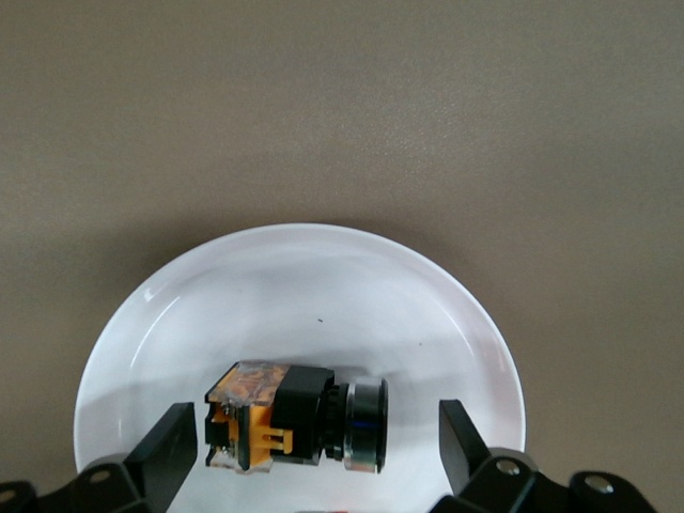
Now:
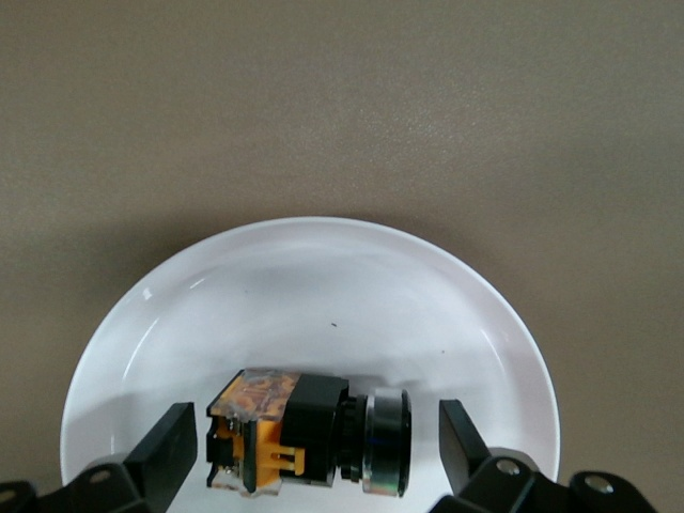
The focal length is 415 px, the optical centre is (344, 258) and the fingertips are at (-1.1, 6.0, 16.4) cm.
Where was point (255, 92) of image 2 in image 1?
[246, 110]
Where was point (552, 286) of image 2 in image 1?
[519, 284]
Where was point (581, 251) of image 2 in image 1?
[546, 251]
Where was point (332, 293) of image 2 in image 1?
[319, 291]
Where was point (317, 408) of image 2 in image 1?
[303, 395]
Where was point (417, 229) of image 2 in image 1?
[395, 233]
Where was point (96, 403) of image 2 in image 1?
[105, 393]
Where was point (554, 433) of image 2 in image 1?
[520, 416]
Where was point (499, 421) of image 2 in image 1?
[473, 407]
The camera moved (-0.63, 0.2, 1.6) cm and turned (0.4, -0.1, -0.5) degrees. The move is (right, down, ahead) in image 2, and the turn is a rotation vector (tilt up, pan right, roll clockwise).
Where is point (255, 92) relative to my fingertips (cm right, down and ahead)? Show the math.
In image 1: (246, 110)
Lens distortion: small
Without the rotation = (246, 110) rotated by (-0.4, 0.1, 0.5) degrees = (248, 112)
Disparity in y = 112 - 92 = 20 px
Pixels from centre = 112 - 258 = -146 px
Depth = (focal length * move down - pixels from centre * move ahead) / disparity = (415 * 0.2 - (-146) * 1.6) / 20 = (83 - (-233.6)) / 20 = 316.6 / 20 = 15.8 cm
Right of the camera = (x - centre x) * depth / focal length = (255 - 344) * 15.8 / 415 = -3.4 cm
Down from the camera = (y - centre y) * depth / focal length = (92 - 258) * 15.8 / 415 = -6.3 cm
Offset = (right, down, depth) - fingertips = (-3.4, -6.3, 15.8) - (-1.1, 6.0, 16.4) = (-2.3, -12.3, -0.6) cm
If I closed now, would that point be between the fingertips? no
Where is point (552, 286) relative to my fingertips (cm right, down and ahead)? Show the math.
In image 1: (519, 284)
Lens distortion: small
Without the rotation = (519, 284) rotated by (-0.4, 0.1, 0.5) degrees = (520, 288)
Disparity in x = 520 - 552 = -32 px
Pixels from centre = 520 - 344 = 176 px
Depth = (focal length * move right - pixels from centre * move ahead) / disparity = (415 * (-0.63) - 176 * 1.6) / (-32) = (-261.45 - 281.6) / (-32) = -543.05 / (-32) = 17.0 cm
Right of the camera = (x - centre x) * depth / focal length = (552 - 344) * 17.0 / 415 = 8.5 cm
Down from the camera = (y - centre y) * depth / focal length = (286 - 258) * 17.0 / 415 = 1.1 cm
Offset = (right, down, depth) - fingertips = (8.5, 1.1, 17.0) - (-1.1, 6.0, 16.4) = (9.6, -4.9, 0.6) cm
If I closed now, would that point be between the fingertips? no
